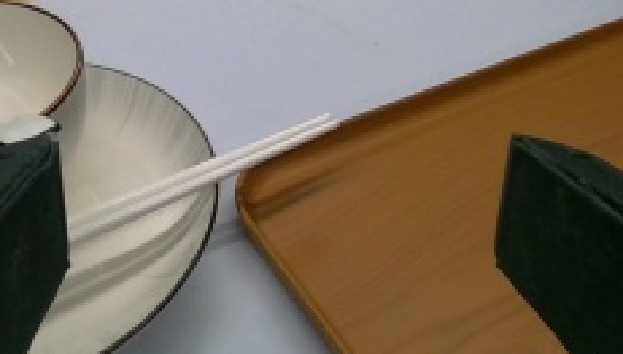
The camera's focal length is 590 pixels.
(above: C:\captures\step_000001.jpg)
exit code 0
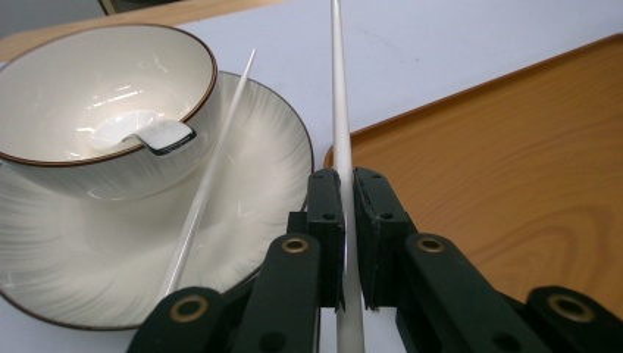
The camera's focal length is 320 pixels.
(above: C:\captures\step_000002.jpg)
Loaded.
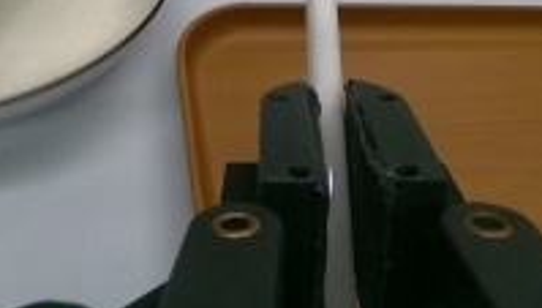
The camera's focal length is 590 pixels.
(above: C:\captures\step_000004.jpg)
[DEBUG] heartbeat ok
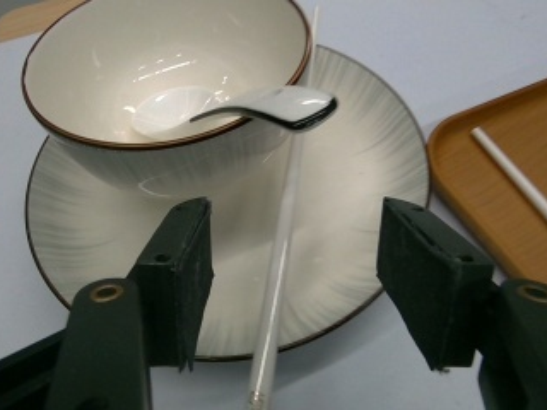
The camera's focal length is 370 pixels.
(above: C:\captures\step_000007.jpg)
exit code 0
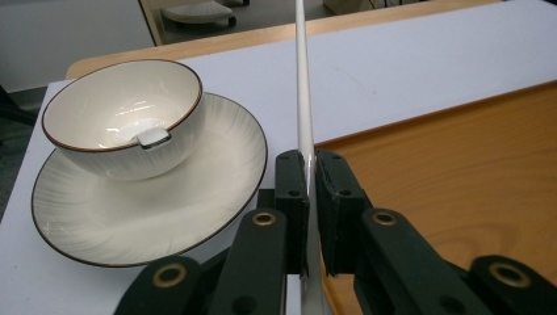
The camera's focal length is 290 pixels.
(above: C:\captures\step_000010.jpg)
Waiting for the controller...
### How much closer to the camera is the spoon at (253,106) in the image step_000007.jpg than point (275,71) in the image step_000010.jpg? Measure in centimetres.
25.7 centimetres

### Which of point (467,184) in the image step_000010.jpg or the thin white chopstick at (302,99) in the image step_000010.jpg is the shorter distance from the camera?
the thin white chopstick at (302,99) in the image step_000010.jpg

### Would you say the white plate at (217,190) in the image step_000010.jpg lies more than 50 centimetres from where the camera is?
no

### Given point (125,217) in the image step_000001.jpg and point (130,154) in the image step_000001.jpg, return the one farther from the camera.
point (130,154) in the image step_000001.jpg

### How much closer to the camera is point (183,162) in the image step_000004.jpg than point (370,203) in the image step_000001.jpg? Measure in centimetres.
6.0 centimetres

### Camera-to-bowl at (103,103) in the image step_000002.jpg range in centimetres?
19.9 centimetres

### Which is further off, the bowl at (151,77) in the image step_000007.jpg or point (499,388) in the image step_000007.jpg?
the bowl at (151,77) in the image step_000007.jpg

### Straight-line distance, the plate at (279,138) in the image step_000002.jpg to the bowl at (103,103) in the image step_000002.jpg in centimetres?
11.2 centimetres

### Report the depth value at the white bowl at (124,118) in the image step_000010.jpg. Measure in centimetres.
25.2 centimetres

